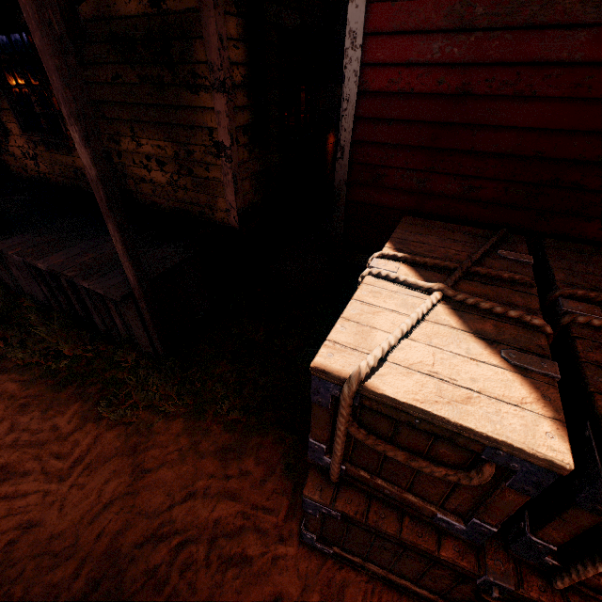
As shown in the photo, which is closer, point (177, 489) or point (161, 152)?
point (177, 489)

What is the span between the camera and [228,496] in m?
2.52

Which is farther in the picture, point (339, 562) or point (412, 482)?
point (339, 562)

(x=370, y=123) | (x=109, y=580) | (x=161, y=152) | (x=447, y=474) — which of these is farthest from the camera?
(x=161, y=152)

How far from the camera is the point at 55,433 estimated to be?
9.70 ft

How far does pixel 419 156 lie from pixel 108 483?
13.7 feet

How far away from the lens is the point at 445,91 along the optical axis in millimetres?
2658

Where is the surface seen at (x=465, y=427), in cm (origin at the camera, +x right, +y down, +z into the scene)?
(61, 47, 112)

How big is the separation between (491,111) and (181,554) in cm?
433

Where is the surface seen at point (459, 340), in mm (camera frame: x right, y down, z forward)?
(776, 196, 1474)

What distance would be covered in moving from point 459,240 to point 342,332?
4.95 ft

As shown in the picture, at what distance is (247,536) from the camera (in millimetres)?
2279

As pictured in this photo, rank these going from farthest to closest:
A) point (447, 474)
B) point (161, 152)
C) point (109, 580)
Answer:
point (161, 152) → point (109, 580) → point (447, 474)

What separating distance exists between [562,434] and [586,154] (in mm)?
2584

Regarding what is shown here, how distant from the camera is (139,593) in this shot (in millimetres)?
2053

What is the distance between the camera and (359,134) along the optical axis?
3.16m

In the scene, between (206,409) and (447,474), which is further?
(206,409)

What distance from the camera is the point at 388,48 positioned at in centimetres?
268

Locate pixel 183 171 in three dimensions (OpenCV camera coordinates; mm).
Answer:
(-1693, -1870, 4352)

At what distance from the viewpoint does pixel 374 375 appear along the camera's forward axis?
1.30 metres

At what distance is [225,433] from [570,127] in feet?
13.2

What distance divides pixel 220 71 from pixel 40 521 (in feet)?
14.9

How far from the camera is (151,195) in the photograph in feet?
16.1
